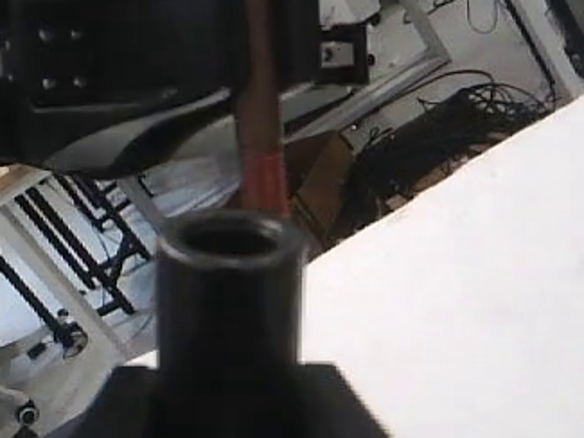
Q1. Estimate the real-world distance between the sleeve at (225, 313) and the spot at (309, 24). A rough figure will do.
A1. Somewhere around 87 mm.

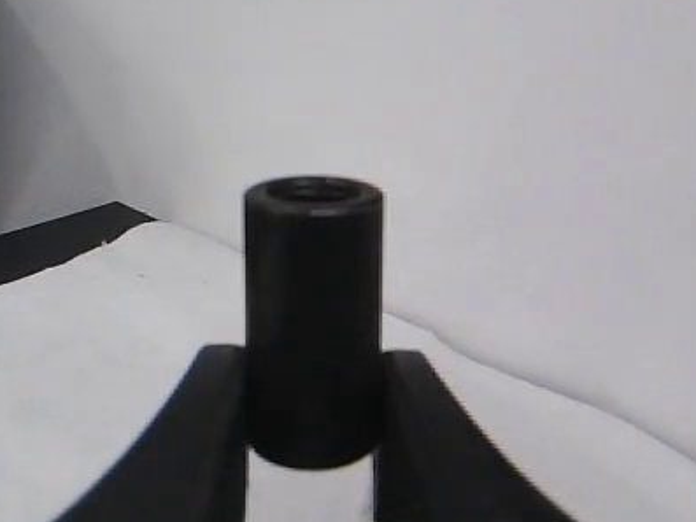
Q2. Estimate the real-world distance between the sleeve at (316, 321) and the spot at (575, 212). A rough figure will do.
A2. Somewhere around 579 mm.

